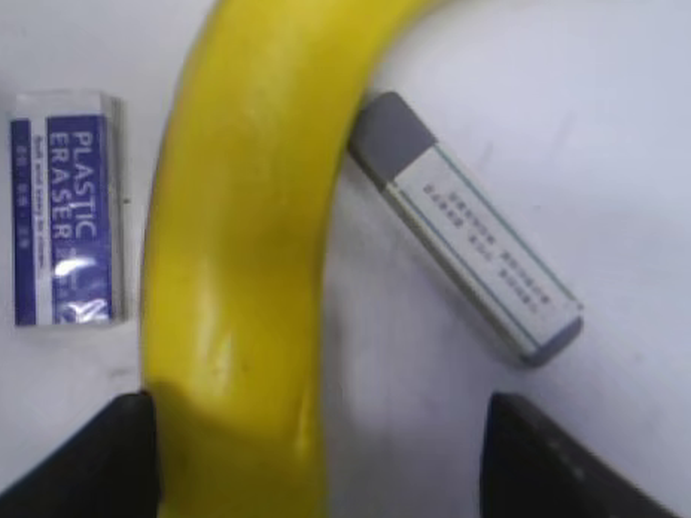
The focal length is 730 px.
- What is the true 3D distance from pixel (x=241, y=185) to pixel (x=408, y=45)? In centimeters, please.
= 6.3
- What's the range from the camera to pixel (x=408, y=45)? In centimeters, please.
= 16.7
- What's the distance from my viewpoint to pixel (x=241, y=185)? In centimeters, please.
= 12.7
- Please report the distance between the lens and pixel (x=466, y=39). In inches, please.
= 6.6
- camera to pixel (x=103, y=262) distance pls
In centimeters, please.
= 15.0
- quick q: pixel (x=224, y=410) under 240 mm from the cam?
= yes
